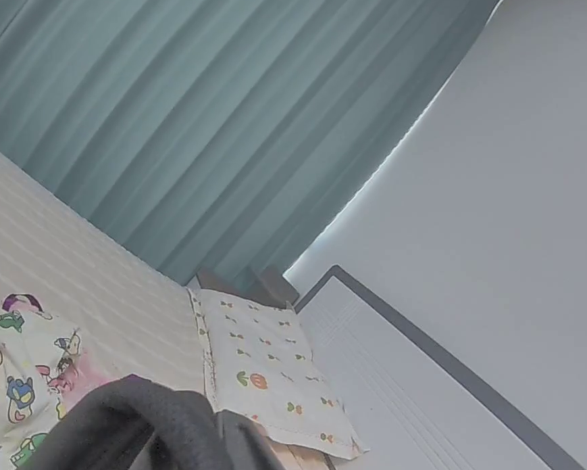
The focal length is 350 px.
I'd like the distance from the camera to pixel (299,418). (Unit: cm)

Roughly 80.1 centimetres from the viewpoint.

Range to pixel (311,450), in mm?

868 millimetres or so.

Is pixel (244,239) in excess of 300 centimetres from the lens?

nope

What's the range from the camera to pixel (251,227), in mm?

1665 millimetres.

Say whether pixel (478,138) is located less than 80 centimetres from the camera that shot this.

nope

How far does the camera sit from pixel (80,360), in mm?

I'd estimate 391 millimetres.

